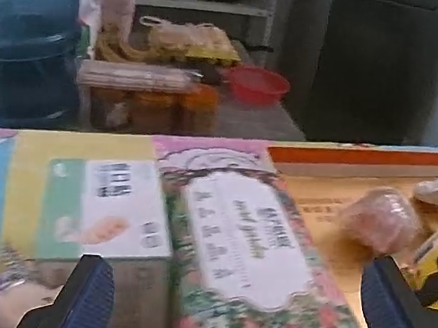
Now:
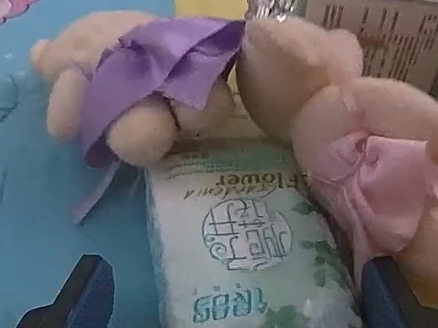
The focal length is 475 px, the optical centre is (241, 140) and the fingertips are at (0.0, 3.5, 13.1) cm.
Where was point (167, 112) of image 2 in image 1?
out of view
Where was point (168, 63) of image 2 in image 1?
out of view
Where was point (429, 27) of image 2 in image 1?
[145, 275]
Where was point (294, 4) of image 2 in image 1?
[34, 267]
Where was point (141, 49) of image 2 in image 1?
out of view
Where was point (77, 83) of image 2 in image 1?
out of view
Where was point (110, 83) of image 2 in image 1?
out of view
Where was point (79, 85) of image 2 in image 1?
out of view
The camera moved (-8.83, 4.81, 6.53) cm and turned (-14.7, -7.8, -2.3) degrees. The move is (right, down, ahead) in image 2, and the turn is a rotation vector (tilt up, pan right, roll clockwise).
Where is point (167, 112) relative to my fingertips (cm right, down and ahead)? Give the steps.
Match in image 1: out of view, so can't triangulate
Depth by eye ≈ 13.6 cm
Right of the camera = (x − centre x) × depth ÷ focal length = (167 − 241) × 13.6 ÷ 475 = -2.1 cm
Down from the camera = (y − centre y) × depth ÷ focal length = (112 − 140) × 13.6 ÷ 475 = -0.8 cm
From the fingertips = (right, down, depth) − fingertips = (-2.1, -0.8, 13.6) − (0.0, 3.5, 13.1) = (-2.1, -4.3, 0.5) cm
Would the fingertips close on that exact spot? no
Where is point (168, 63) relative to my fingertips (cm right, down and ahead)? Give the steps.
Match in image 1: out of view, so can't triangulate
Depth by eye ≈ 13.6 cm
Right of the camera = (x − centre x) × depth ÷ focal length = (168 − 241) × 13.6 ÷ 475 = -2.1 cm
Down from the camera = (y − centre y) × depth ÷ focal length = (63 − 140) × 13.6 ÷ 475 = -2.2 cm
From the fingertips = (right, down, depth) − fingertips = (-2.1, -2.2, 13.6) − (0.0, 3.5, 13.1) = (-2.1, -5.7, 0.5) cm
Would the fingertips close on that exact spot? no
